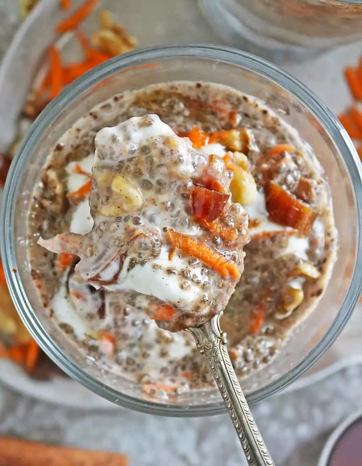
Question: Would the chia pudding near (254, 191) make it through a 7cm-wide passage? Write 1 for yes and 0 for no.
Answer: 0

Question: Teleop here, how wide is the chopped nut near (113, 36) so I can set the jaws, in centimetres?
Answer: ~1.0cm

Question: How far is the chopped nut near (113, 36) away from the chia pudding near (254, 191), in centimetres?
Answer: ~8.9cm

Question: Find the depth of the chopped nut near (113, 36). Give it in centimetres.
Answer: ~28.7cm

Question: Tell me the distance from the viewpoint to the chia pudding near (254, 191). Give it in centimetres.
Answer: ~23.1cm

